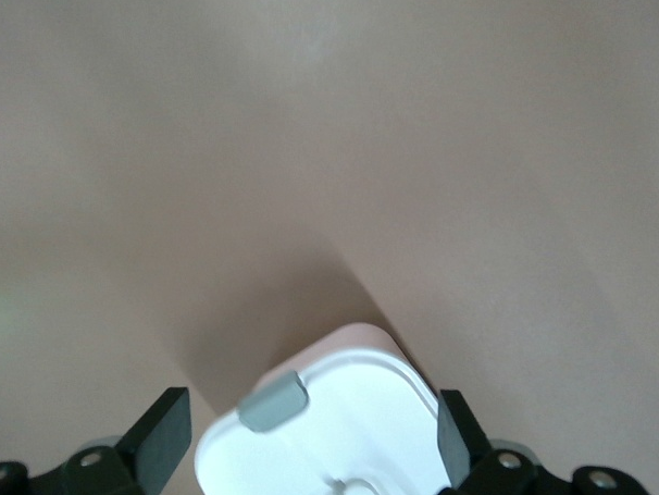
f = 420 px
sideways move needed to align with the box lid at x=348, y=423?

right 0.017 meters

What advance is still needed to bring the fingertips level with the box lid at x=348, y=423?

0.200 meters

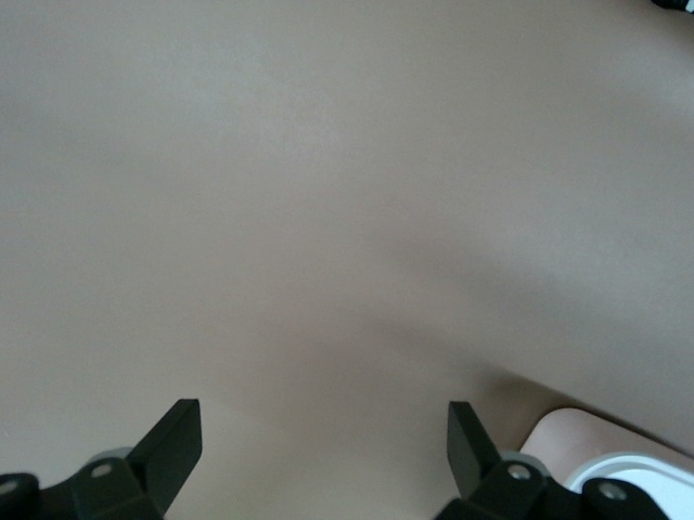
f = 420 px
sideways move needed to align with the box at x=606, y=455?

right 0.268 meters

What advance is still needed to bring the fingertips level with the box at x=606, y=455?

0.243 meters

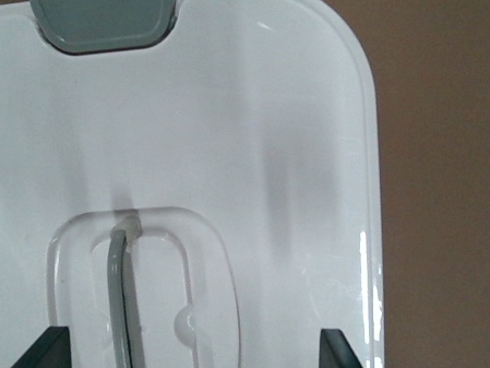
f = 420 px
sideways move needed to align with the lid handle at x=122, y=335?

left 0.036 meters

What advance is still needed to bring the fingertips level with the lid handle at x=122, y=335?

0.033 meters

